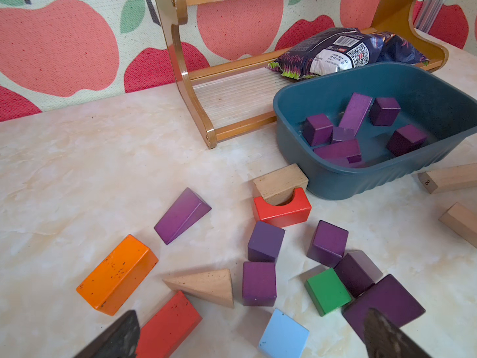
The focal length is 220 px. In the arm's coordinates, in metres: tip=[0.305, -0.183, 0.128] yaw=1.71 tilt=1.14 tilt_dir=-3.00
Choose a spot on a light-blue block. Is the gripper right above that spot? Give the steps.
Light-blue block: at (282, 343)
Spot straight below the gripper: (249, 348)
Gap right in the image ≈ 0.024 m
Gap up in the image ≈ 0.000 m
Image right, in the arm's axes = (cos(yaw), sin(yaw)) = (cos(1.71), sin(1.71)) = (-0.139, 0.990)
Image up, in the arm's axes = (-sin(yaw), cos(yaw)) = (-0.990, -0.139)
Move = gap right · image right + gap up · image up = 0.024 · (-0.139, 0.990) + 0.000 · (-0.990, -0.139) = (-0.003, 0.024) m
Target = tip + move = (0.305, -0.183) + (-0.003, 0.024) = (0.302, -0.159) m
Distance to move = √((-0.003)² + 0.024²) = 0.024 m
Lined up (within 0.02 m)? 0.024 ≥ 0.02, so no
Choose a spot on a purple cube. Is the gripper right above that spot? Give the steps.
Purple cube: at (325, 252)
Spot straight below the gripper: (249, 348)
Gap right in the image ≈ 0.072 m
Gap up in the image ≈ 0.069 m
Image right, in the arm's axes = (cos(yaw), sin(yaw)) = (cos(1.71), sin(1.71)) = (-0.139, 0.990)
Image up, in the arm's axes = (-sin(yaw), cos(yaw)) = (-0.990, -0.139)
Move = gap right · image right + gap up · image up = 0.072 · (-0.139, 0.990) + 0.069 · (-0.990, -0.139) = (-0.078, 0.062) m
Target = tip + move = (0.305, -0.183) + (-0.078, 0.062) = (0.227, -0.121) m
Distance to move = √((-0.078)² + 0.062²) = 0.100 m
Lined up (within 0.02 m)? 0.100 ≥ 0.02, so no
